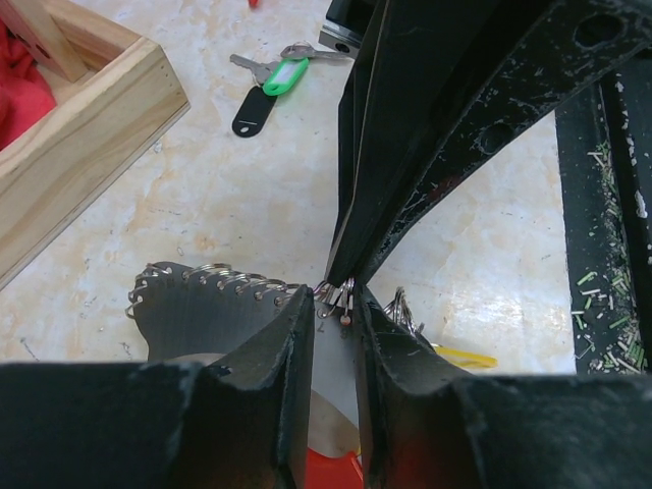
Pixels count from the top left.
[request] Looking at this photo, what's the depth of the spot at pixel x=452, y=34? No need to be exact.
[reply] around 9 centimetres
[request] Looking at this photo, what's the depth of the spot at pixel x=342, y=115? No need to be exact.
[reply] around 16 centimetres
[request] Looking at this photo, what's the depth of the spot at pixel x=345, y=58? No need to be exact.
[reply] around 30 centimetres
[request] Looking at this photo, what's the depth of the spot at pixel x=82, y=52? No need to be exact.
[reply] around 28 centimetres
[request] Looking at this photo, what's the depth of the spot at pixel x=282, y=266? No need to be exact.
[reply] around 23 centimetres
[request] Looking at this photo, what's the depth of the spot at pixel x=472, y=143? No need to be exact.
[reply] around 11 centimetres
